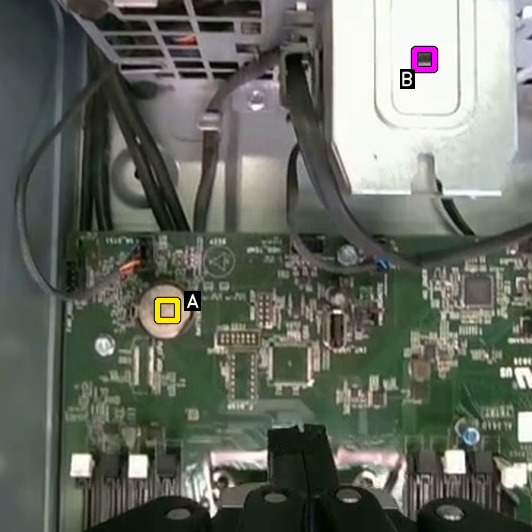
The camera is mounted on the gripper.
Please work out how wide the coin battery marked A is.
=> About 2.0 centimeters
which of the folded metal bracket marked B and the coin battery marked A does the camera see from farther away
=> The coin battery
